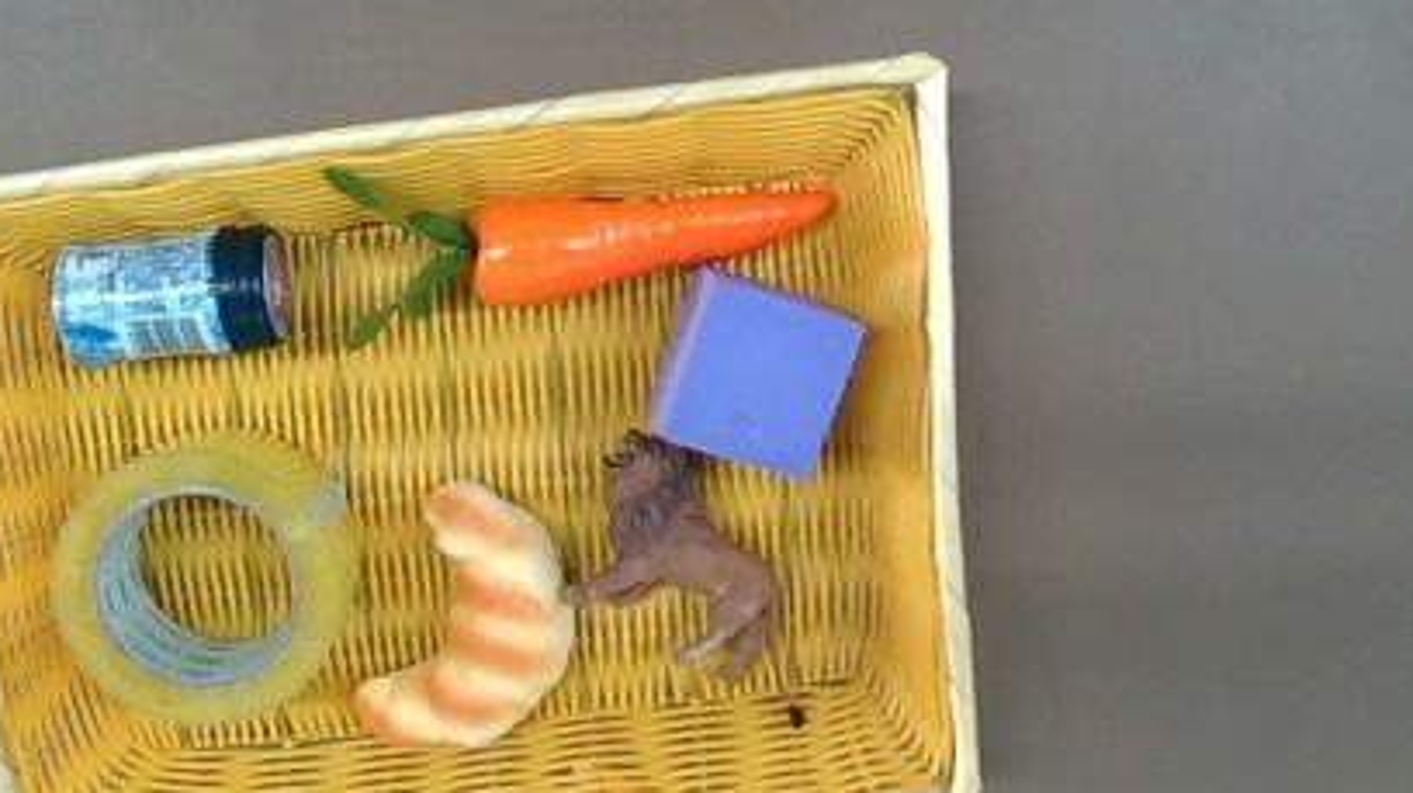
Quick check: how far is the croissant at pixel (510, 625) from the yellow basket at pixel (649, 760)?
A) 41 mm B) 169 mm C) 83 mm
C) 83 mm
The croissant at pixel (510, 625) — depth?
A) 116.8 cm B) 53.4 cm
B) 53.4 cm
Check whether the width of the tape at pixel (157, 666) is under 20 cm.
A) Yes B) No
A) Yes
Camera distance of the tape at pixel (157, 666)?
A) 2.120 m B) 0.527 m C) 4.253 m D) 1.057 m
B) 0.527 m
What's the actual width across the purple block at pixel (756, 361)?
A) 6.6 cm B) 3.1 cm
A) 6.6 cm
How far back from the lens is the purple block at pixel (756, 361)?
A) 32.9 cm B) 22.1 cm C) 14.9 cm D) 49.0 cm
D) 49.0 cm
